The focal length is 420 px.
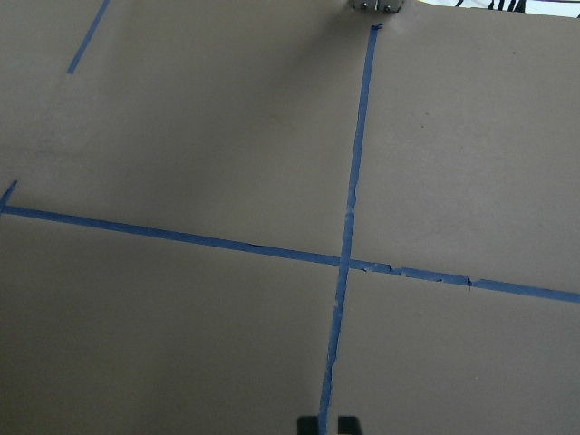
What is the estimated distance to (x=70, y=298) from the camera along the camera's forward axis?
0.431 m

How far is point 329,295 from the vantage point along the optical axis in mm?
423

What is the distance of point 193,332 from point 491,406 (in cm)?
28.4

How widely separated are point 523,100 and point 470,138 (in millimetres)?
92

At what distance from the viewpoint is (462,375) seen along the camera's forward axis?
1.269 ft

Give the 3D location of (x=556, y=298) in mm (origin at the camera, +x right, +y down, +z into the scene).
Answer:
(263, 82, 413)

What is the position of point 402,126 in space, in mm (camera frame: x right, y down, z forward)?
(135, -108, 506)

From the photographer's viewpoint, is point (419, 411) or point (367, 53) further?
point (367, 53)

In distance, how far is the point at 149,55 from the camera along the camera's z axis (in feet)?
1.868

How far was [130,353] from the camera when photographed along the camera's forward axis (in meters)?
0.406

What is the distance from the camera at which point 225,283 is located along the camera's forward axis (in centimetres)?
43.2

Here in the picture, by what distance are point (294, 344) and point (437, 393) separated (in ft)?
0.451

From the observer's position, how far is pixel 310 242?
44.7 centimetres

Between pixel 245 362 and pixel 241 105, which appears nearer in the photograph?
pixel 245 362

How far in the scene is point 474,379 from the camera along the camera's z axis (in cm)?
38.5

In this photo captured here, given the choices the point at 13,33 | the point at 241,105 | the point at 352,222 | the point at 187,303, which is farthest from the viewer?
the point at 13,33

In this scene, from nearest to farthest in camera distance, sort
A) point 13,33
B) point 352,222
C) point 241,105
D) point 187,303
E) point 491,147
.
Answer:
1. point 187,303
2. point 352,222
3. point 491,147
4. point 241,105
5. point 13,33

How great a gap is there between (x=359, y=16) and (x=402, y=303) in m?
0.402

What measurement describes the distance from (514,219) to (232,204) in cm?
30.7

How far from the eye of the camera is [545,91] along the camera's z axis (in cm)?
51.9

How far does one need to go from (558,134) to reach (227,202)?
39.5 centimetres

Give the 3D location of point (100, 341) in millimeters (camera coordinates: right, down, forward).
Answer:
(-188, 123, 412)

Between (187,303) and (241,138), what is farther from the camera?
(241,138)
